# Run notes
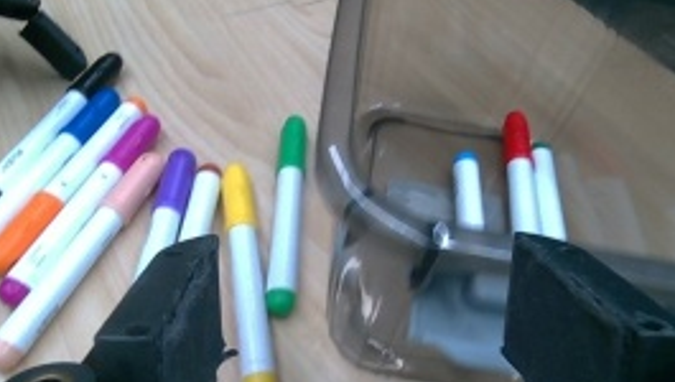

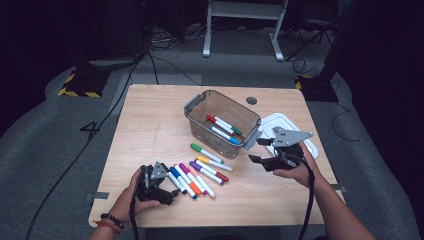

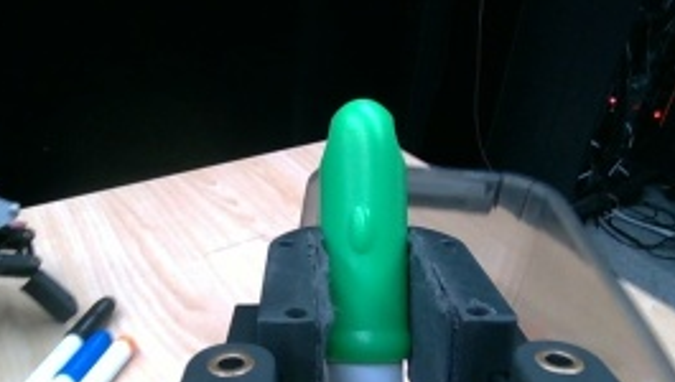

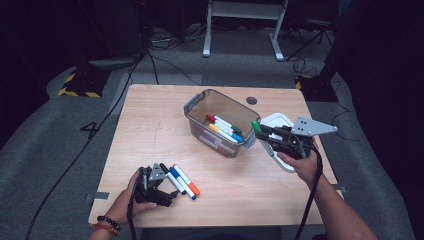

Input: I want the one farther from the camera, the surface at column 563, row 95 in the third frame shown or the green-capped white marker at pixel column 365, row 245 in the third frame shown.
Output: The surface at column 563, row 95 in the third frame shown
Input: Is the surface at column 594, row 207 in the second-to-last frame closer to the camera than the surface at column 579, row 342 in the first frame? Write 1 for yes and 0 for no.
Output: 0
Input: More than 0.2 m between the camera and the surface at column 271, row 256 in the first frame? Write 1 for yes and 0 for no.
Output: 1
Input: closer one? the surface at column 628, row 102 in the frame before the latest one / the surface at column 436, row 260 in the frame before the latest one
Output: The surface at column 436, row 260 in the frame before the latest one
